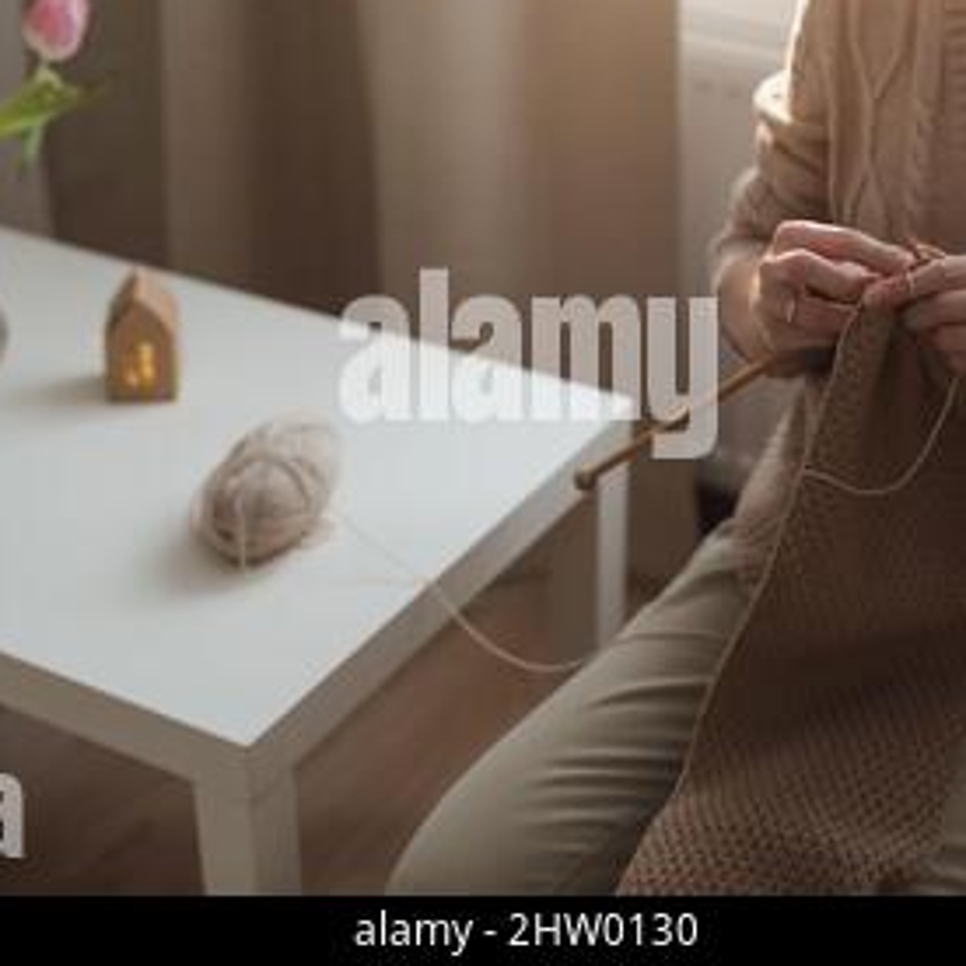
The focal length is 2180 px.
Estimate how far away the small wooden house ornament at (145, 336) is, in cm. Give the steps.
Opposite edges: (140, 268), (139, 403)
Actual size ≈ 9.9 cm
Size in the image = √((140 − 139)² + (403 − 268)²) = 135 px
Distance = focal length × actual size / size in the image = 2180 × 9.9 / 135 = 159.9 cm
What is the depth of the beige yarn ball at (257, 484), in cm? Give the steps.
Opposite edges: (266, 422), (266, 563)
Actual size ≈ 9.4 cm
Size in the image = 563 − 422 = 141 px
Distance = focal length × actual size / size in the image = 2180 × 9.4 / 141 = 145.3 cm
